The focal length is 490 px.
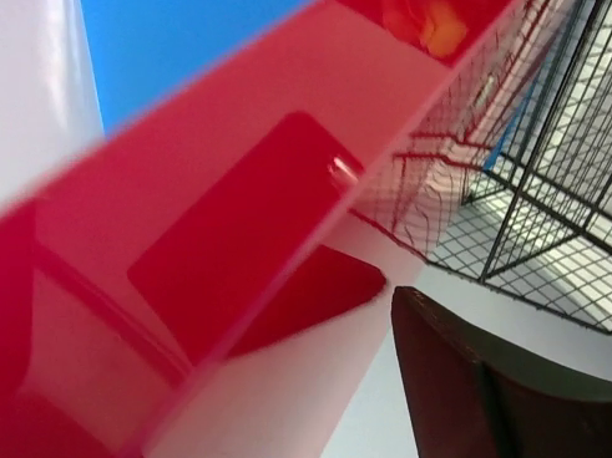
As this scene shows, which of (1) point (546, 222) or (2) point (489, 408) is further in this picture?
(1) point (546, 222)

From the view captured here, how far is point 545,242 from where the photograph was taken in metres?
0.46

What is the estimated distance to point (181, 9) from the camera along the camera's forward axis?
0.24m

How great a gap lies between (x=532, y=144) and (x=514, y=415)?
417 mm

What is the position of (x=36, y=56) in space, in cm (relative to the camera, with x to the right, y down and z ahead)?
(-15.4, -9.8, 27.3)

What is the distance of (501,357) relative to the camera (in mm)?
88

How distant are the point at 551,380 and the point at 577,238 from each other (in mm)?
407

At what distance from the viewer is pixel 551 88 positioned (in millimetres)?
406

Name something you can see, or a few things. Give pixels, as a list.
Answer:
- red translucent folder (176, 261)

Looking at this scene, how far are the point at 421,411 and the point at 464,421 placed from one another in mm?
29

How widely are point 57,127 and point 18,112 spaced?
2.5 cm

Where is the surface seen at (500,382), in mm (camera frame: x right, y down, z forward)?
(30, 24, 75)

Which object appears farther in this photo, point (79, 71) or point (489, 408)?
point (79, 71)

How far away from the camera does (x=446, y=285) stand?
0.49 meters

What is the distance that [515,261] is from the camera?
49.7 cm

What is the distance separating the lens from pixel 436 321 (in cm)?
11.0

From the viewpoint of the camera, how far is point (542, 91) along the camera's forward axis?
412 millimetres
